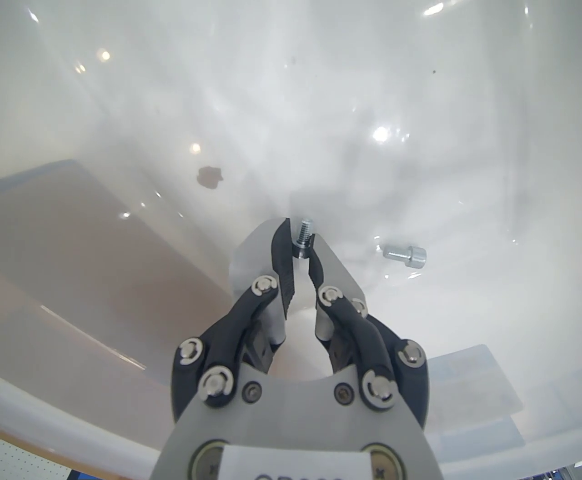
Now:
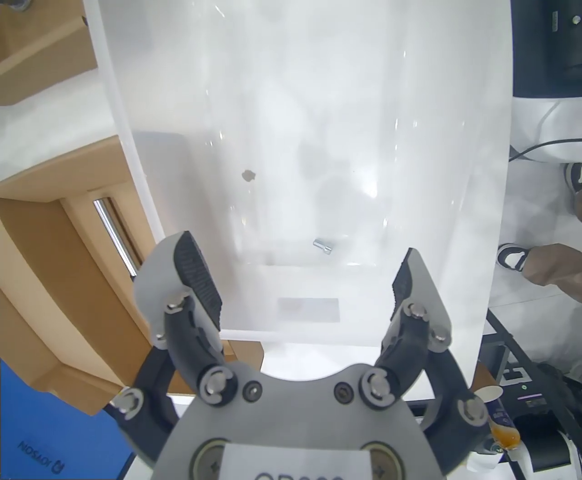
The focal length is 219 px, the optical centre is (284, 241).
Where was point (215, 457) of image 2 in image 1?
on the gripper
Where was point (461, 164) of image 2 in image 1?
out of view
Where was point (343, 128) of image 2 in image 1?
out of view
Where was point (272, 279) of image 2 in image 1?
hidden
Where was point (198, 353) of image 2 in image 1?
on the gripper
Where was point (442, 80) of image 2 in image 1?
out of view
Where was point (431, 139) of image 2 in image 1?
out of view
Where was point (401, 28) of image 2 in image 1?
out of view
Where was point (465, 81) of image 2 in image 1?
out of view
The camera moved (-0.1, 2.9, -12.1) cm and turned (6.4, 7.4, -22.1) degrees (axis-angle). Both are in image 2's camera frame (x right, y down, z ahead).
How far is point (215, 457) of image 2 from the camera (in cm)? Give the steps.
In image 1: it moves with the camera, so can't triangulate
Estimated depth ≈ 5.0 cm
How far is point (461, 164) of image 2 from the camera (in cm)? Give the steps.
In image 1: out of view, so can't triangulate
Estimated depth ≈ 17.7 cm
